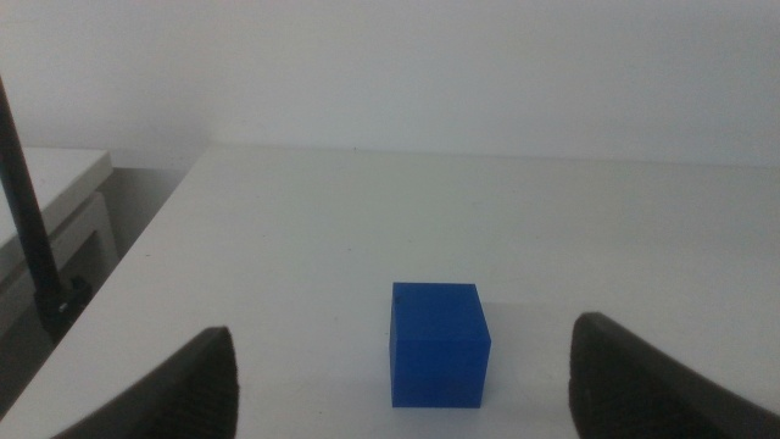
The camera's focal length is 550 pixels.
The span of the blue cube from edge to edge is 2.1 inches.
The range from the camera to the blue cube is 11.4 inches.
